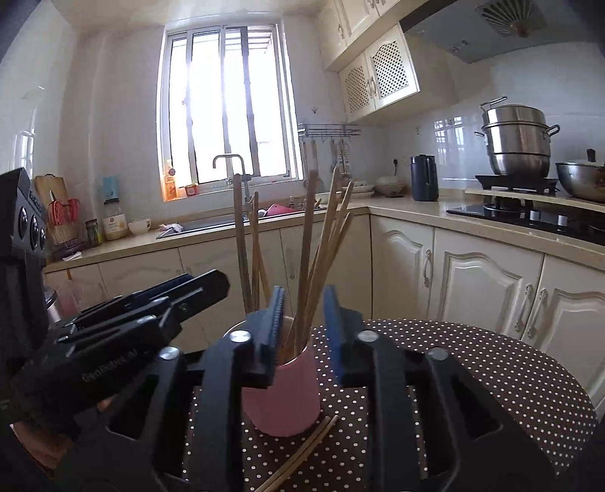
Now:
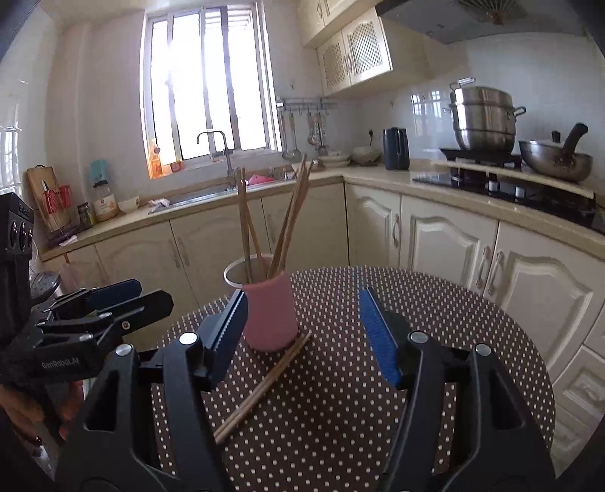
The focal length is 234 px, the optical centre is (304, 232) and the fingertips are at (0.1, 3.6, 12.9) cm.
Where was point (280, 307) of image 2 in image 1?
[302, 386]
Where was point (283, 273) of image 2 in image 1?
[307, 347]
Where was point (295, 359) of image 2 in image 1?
[315, 451]
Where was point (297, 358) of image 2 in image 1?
[317, 450]
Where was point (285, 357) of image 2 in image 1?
[302, 448]
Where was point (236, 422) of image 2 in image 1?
out of view
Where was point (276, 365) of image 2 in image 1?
[290, 458]
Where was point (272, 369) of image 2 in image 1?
[284, 463]
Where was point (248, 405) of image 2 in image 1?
out of view
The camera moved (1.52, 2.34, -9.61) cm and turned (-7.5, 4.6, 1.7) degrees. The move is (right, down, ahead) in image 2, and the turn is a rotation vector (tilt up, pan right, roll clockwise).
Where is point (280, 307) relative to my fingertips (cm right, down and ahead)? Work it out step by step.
In image 1: (302, 386)
Lens distortion: too large to triangulate
Depth by eye ≈ 27.2 cm
Right of the camera ≈ -2.8 cm
Down from the camera ≈ 9.0 cm
Offset = (right, down, depth) - fingertips = (-2.8, 9.0, 27.2) - (0.1, 3.6, 12.9) = (-2.9, 5.4, 14.3) cm
Between the fingers? no
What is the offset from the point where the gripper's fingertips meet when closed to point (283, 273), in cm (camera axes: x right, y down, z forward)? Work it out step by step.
In image 1: (307, 347)
Lens distortion: too large to triangulate
Depth by eye ≈ 27.4 cm
Right of the camera = (x - centre x) · depth / focal length = (283 - 304) · 27.4 / 234 = -2.5 cm
Down from the camera = (y - centre y) · depth / focal length = (273 - 232) · 27.4 / 234 = 4.8 cm
Offset = (right, down, depth) - fingertips = (-2.5, 4.8, 27.4) - (0.1, 3.6, 12.9) = (-2.6, 1.2, 14.5) cm
Between the fingers? no
